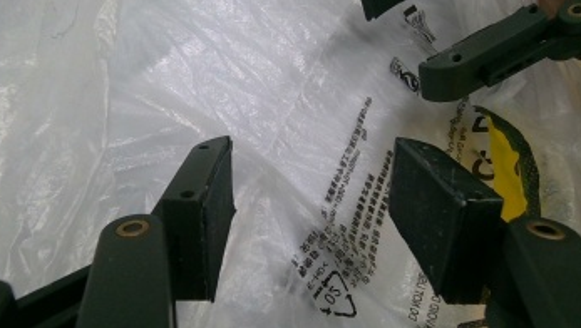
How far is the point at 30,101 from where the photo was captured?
0.352ft

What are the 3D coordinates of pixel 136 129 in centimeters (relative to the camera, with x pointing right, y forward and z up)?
(-5.2, 12.0, 1.2)

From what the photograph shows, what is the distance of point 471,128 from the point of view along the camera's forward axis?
0.196m

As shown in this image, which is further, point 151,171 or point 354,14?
point 354,14

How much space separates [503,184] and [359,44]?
100 millimetres

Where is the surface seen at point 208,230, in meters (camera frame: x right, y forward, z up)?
(-0.017, 0.075, -0.014)

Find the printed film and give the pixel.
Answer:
(174, 69)

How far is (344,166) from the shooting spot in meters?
0.157

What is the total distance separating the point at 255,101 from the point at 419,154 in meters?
0.076

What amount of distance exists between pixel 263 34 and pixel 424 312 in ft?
0.438

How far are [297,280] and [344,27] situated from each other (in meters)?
0.125

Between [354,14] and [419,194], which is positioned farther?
[354,14]

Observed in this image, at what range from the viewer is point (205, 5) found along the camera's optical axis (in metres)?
0.149

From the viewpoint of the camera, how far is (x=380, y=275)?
0.147 meters

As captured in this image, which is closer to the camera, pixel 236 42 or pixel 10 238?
pixel 10 238

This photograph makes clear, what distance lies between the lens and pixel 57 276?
9.9 cm

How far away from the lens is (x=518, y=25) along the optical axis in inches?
5.16

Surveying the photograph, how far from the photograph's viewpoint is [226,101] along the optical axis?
14.0cm
